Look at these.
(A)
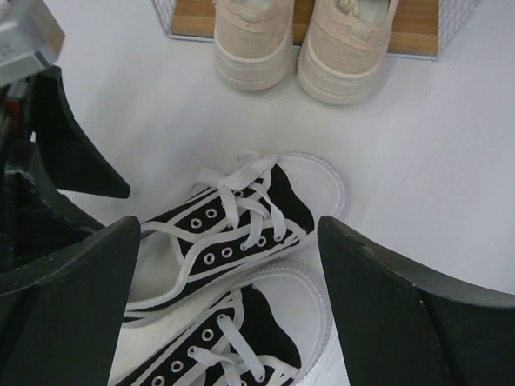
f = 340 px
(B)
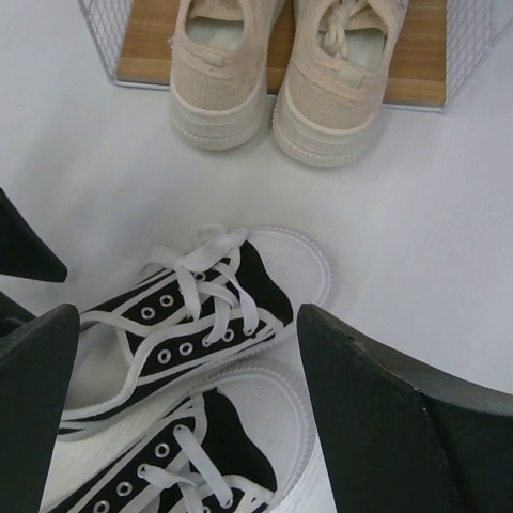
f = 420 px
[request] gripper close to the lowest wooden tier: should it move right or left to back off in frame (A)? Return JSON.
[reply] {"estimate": "left"}
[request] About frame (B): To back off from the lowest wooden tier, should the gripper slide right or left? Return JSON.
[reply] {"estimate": "left"}
